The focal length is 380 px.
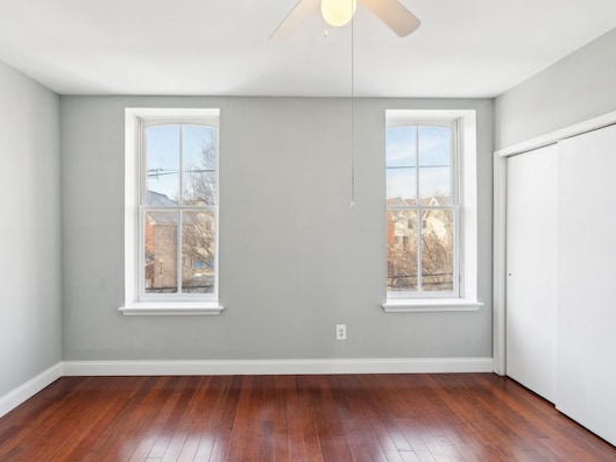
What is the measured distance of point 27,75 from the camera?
2.78 m

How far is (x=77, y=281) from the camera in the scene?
3251mm

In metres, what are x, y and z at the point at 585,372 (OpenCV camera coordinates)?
(1.82, 0.94, 2.62)

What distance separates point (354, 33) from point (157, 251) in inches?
99.7

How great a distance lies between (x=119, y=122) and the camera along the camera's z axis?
3264 millimetres

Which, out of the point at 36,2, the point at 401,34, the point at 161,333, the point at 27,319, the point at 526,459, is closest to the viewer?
the point at 401,34

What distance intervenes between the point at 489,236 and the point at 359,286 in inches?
50.8

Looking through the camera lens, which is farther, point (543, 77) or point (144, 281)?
point (144, 281)

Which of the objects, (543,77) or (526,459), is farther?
(543,77)

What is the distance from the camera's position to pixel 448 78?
3.05 metres

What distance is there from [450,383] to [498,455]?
1018mm

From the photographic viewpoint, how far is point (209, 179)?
3.58 metres

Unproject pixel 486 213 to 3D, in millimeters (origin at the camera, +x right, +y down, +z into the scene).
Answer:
(1620, -161, 3564)

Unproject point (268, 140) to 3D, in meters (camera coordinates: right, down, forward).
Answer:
(-0.36, -0.82, 3.38)

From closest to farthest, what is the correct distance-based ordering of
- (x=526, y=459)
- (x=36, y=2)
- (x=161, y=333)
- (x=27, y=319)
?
(x=36, y=2) < (x=526, y=459) < (x=27, y=319) < (x=161, y=333)

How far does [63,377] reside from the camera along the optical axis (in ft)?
10.5

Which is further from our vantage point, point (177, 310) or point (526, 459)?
point (177, 310)

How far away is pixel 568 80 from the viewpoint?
271 centimetres

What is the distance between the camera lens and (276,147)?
339 centimetres

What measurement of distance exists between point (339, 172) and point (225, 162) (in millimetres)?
1030

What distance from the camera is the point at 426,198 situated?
3.75 meters

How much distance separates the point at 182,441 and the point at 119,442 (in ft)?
1.26

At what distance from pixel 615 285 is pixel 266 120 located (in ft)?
9.08
